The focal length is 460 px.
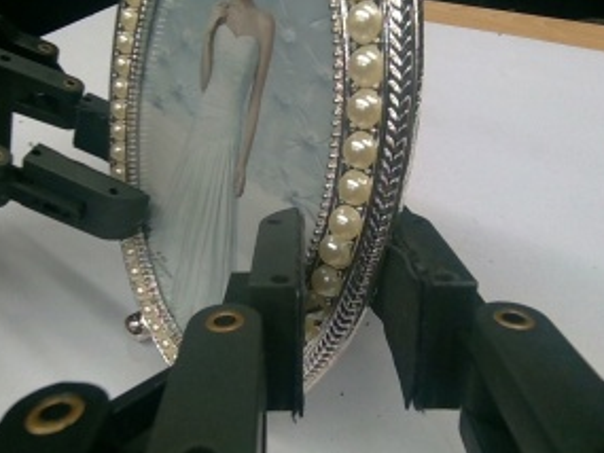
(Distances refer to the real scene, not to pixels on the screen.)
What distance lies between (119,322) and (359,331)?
0.10 meters

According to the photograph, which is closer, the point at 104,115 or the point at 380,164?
the point at 380,164

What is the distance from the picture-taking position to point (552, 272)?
7.92 inches

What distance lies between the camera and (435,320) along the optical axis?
0.07 metres

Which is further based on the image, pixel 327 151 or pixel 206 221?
pixel 206 221

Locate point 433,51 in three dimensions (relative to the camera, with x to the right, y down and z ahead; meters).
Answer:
(0.102, -0.136, 0.355)

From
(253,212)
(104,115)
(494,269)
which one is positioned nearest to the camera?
(253,212)

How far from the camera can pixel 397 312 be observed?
8.3 cm

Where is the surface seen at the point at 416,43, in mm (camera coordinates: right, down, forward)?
(20, -31, 78)

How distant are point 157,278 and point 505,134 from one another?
0.22 meters

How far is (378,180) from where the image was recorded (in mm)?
83

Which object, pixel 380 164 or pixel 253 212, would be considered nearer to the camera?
pixel 380 164

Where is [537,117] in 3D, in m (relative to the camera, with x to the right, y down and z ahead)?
(0.145, -0.067, 0.282)

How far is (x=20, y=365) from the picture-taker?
192 millimetres

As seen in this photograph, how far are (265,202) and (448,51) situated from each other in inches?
11.60

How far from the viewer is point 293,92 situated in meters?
0.10

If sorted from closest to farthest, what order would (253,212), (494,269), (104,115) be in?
(253,212) → (104,115) → (494,269)

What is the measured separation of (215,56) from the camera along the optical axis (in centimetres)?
12.1

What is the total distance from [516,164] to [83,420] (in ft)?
0.83

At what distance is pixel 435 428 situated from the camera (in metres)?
0.16

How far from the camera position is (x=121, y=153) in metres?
0.17

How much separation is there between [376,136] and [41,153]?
0.393ft

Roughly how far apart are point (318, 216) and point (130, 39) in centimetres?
9.6
